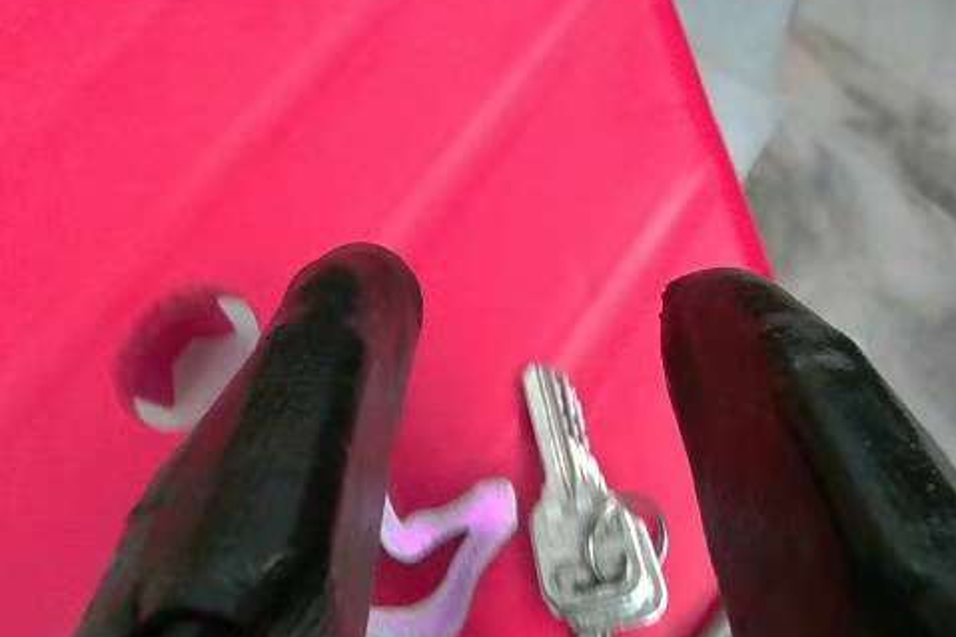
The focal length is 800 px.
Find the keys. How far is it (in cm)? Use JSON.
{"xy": [585, 536], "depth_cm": 13.6}
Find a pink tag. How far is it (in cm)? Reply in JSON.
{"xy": [478, 514], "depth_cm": 13.8}
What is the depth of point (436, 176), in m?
0.17
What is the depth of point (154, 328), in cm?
16.1
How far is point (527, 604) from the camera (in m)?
0.14
